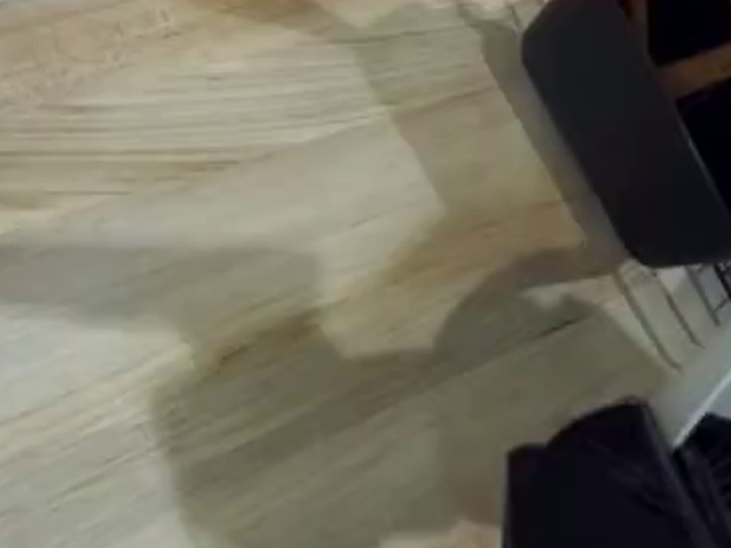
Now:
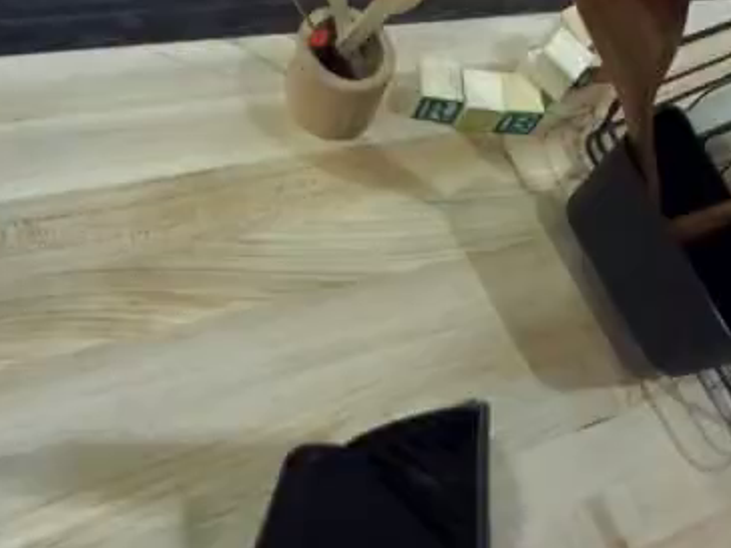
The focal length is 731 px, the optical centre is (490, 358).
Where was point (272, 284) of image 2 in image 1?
[119, 169]
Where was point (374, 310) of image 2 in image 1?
[268, 199]
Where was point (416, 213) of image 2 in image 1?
[318, 58]
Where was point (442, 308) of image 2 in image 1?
[361, 191]
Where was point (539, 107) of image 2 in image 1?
out of view
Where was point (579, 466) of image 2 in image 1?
[541, 382]
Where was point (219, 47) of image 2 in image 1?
out of view
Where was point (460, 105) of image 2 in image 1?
out of view
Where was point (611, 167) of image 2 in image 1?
out of view
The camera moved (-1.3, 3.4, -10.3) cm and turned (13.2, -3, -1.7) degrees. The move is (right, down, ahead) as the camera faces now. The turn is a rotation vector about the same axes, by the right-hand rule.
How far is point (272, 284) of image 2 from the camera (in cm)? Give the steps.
Same point in image 1: (119, 169)
Lens distortion: small
With the camera's turn undone = (119, 169) rotated by (-13.2, 3, 1.7) degrees = (180, 334)
Disparity in x = 180 - 272 = -92 px
Pixels from centre = 180 - 490 = -310 px
Depth = (focal length × move right - pixels from centre × move ahead) / disparity = (731 × (-1.3) - (-310) × (-10.3)) / (-92) = (-950.3 - 3193) / (-92) = -4143.3 / (-92) = 45.0 cm
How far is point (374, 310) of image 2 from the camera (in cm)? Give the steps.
Same point in image 1: (268, 199)
Lens distortion: small
With the camera's turn undone = (268, 199) rotated by (-13.2, 3, 1.7) degrees = (316, 365)
Disparity in x = 316 - 374 = -58 px
Pixels from centre = 316 - 490 = -174 px
Depth = (focal length × move right - pixels from centre × move ahead) / disparity = (731 × (-1.3) - (-174) × (-10.3)) / (-58) = (-950.3 - 1792.2) / (-58) = -2742.5 / (-58) = 47.3 cm
